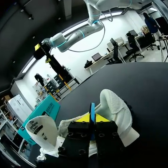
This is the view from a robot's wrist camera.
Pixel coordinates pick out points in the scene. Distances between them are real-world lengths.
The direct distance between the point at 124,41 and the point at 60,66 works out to eleven feet.
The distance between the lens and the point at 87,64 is nine feet.
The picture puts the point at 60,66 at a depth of seven feet.
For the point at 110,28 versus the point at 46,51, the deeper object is the point at 110,28.
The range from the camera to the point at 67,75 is eight feet.
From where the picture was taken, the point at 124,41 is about ten feet away.
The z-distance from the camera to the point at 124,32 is nine feet.
